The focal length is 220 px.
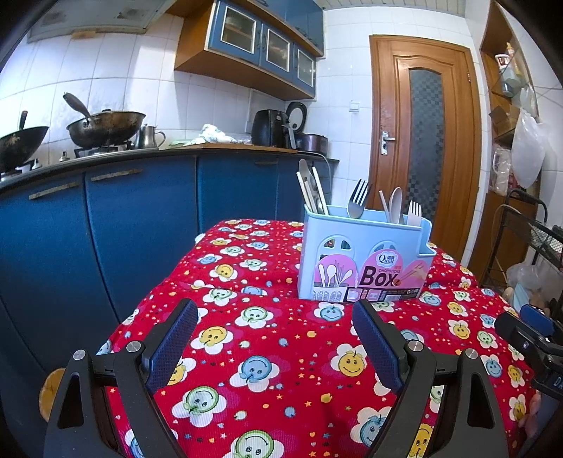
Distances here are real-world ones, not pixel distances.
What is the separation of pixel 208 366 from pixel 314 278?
15.8 cm

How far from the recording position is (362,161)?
4.898 ft

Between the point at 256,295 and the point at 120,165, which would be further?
the point at 120,165

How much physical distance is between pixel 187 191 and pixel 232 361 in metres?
0.629

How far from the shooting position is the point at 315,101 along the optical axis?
5.044 feet

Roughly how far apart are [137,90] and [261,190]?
2.874ft

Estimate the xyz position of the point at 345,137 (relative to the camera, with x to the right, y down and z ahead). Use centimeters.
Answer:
(54.0, -81.5, 150.4)

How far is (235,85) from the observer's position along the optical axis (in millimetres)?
1212

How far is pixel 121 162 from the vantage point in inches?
18.04

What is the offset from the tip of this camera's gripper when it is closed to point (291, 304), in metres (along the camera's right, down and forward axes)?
(0.018, 0.041, 0.124)

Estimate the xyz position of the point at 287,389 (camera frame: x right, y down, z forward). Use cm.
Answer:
(0.8, 11.9, 14.5)

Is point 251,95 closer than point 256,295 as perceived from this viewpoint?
No

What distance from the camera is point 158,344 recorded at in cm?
6.8

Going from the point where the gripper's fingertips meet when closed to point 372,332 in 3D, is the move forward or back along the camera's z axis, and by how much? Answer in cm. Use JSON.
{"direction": "back", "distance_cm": 4.7}

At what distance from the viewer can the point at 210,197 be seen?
2.499 feet

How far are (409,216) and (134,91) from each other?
125.3 cm

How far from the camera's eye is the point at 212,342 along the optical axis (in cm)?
18.8

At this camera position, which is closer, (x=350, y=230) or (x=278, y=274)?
(x=350, y=230)

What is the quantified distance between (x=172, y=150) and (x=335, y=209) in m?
0.539

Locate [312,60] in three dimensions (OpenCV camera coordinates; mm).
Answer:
(299, -1504, 1330)

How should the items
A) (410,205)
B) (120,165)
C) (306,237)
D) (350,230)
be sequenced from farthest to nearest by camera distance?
(120,165) → (410,205) → (306,237) → (350,230)

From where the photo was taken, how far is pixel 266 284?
1.041 ft

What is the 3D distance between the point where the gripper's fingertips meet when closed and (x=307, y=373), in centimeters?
8.9

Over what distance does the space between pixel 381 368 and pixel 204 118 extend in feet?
4.656

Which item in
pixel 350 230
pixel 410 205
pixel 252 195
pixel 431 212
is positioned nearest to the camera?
pixel 350 230

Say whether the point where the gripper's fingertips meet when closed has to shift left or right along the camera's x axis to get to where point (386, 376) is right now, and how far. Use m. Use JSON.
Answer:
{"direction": "right", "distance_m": 0.042}

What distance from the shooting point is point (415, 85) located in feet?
3.375
